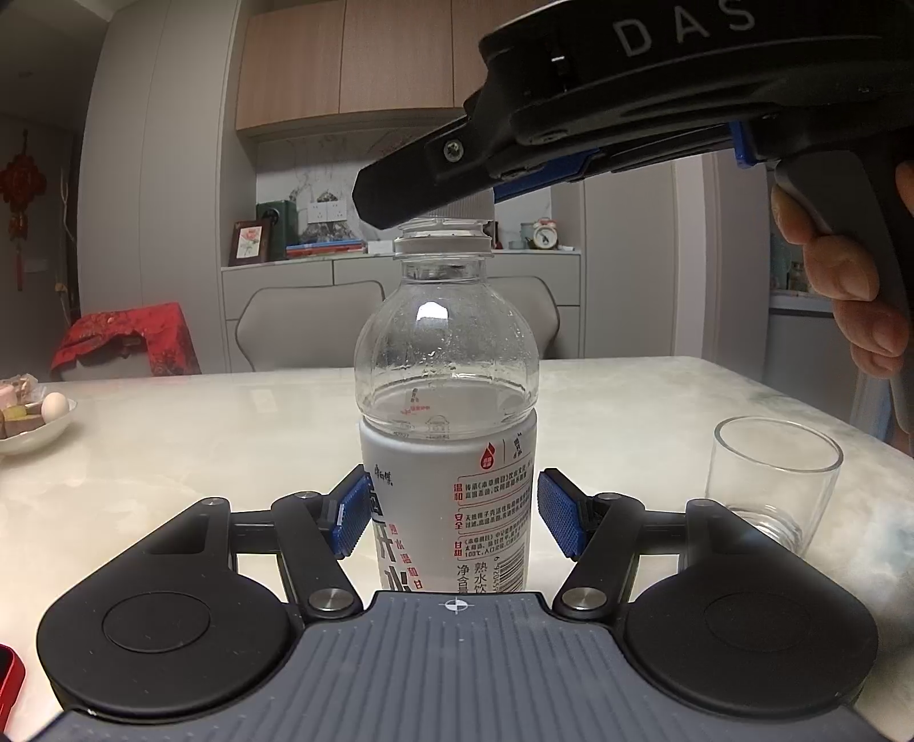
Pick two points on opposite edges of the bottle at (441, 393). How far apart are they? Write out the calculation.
Physical span ≈ 5.3 cm
Edge pixels: (357, 396), (537, 390)
Span in the image = √((537 − 357)² + (396 − 390)²) = 180 px
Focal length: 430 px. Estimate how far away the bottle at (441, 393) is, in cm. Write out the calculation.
Distance = focal length × physical span / span in the image = 430 × 5.3 / 180 = 12.7 cm
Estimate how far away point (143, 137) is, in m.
1.120
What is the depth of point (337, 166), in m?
1.567
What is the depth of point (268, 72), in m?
1.203
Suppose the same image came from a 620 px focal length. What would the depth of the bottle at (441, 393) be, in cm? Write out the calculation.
Distance = focal length × physical span / span in the image = 620 × 5.3 / 180 = 18.3 cm
